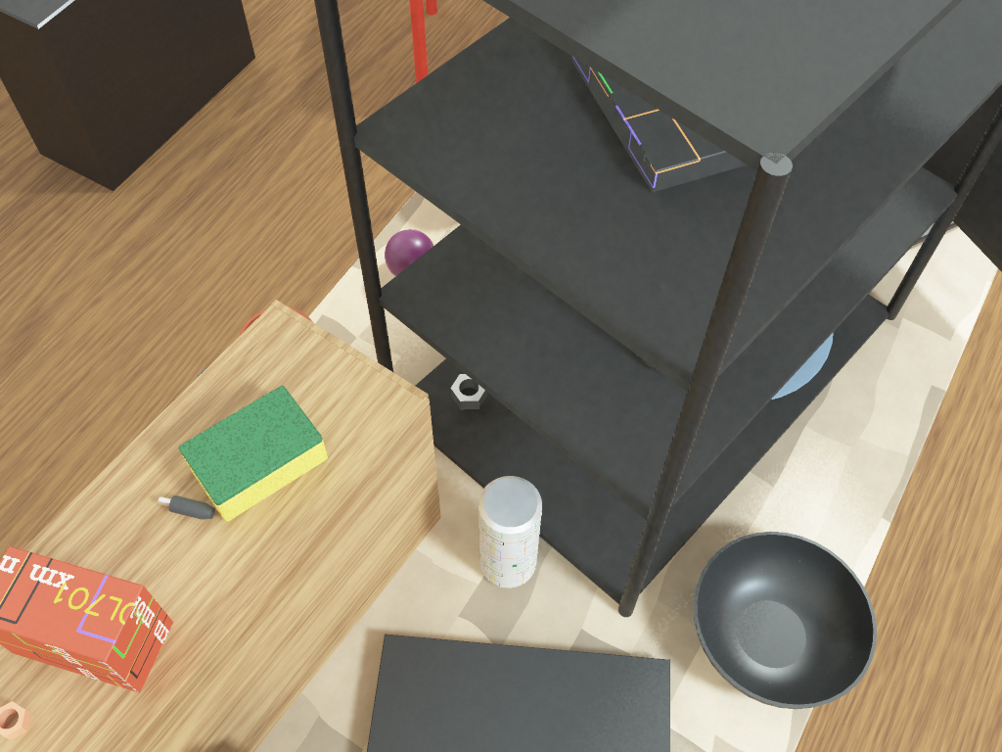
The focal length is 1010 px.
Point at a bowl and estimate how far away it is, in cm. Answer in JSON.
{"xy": [785, 620], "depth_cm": 92.6}
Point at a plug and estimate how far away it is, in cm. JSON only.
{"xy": [188, 507], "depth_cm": 72.8}
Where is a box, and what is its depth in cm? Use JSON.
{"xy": [79, 619], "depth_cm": 62.2}
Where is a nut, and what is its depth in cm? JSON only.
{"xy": [467, 399], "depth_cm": 102.1}
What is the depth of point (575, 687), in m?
0.874
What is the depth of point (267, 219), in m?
2.186
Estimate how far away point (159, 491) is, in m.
0.748
